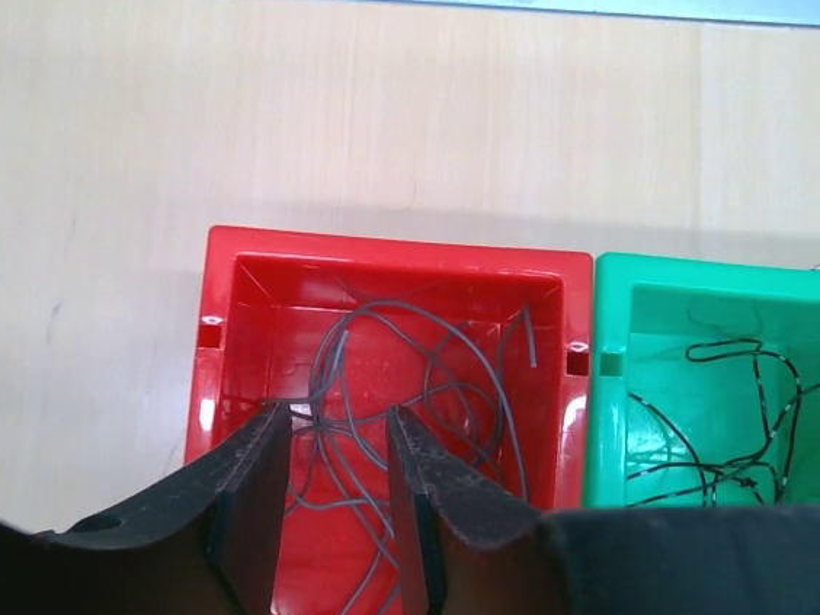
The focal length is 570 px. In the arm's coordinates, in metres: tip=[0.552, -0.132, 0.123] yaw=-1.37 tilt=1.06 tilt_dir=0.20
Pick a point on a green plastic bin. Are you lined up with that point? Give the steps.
Green plastic bin: at (660, 307)
Spot straight below the gripper: (346, 428)
Offset right in the image ~ 0.110 m
Offset up in the image ~ 0.038 m
Image right, in the arm's axes = (cos(yaw), sin(yaw)) = (cos(-1.37), sin(-1.37)) = (0.199, -0.980)
Image up, in the arm's axes = (-sin(yaw), cos(yaw)) = (0.980, 0.199)
Move = offset right * image right + offset up * image up = 0.110 * (0.199, -0.980) + 0.038 * (0.980, 0.199) = (0.059, -0.100) m
Goal = tip + move = (0.552, -0.132) + (0.059, -0.100) = (0.611, -0.232) m
Distance to move = sqrt(0.059**2 + (-0.100)**2) = 0.116 m
Lined up (within 0.02 m)? 0.116 >= 0.02, so no
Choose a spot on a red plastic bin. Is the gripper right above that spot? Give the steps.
Red plastic bin: at (275, 285)
Spot straight below the gripper: (346, 428)
Offset right in the image ~ -0.024 m
Offset up in the image ~ 0.051 m
Image right, in the arm's axes = (cos(yaw), sin(yaw)) = (cos(-1.37), sin(-1.37)) = (0.199, -0.980)
Image up, in the arm's axes = (-sin(yaw), cos(yaw)) = (0.980, 0.199)
Move = offset right * image right + offset up * image up = -0.024 * (0.199, -0.980) + 0.051 * (0.980, 0.199) = (0.045, 0.034) m
Goal = tip + move = (0.552, -0.132) + (0.045, 0.034) = (0.597, -0.098) m
Distance to move = sqrt(0.045**2 + 0.034**2) = 0.056 m
Lined up (within 0.02 m)? 0.056 >= 0.02, so no
